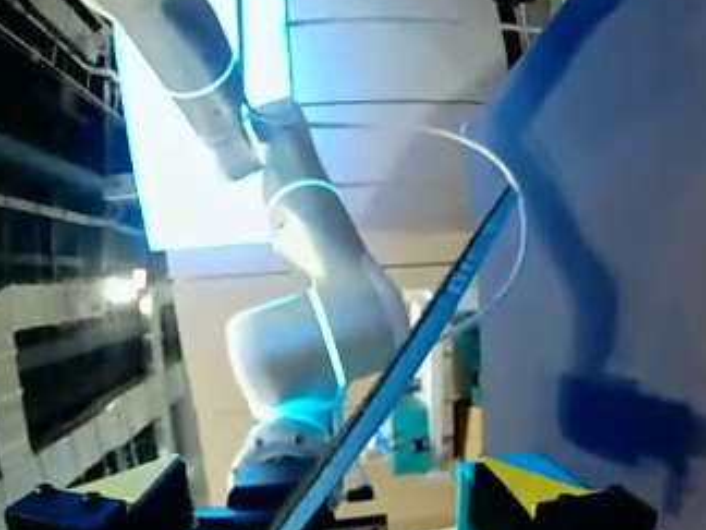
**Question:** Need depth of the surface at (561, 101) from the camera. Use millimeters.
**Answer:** Maybe 566 mm.

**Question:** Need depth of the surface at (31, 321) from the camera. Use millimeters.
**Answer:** Maybe 3443 mm.

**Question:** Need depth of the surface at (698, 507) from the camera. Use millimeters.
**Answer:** Maybe 294 mm.

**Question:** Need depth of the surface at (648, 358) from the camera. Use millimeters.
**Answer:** Maybe 410 mm.

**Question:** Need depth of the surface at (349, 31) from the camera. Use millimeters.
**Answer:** Maybe 2064 mm.

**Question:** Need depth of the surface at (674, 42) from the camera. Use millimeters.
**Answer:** Maybe 320 mm.

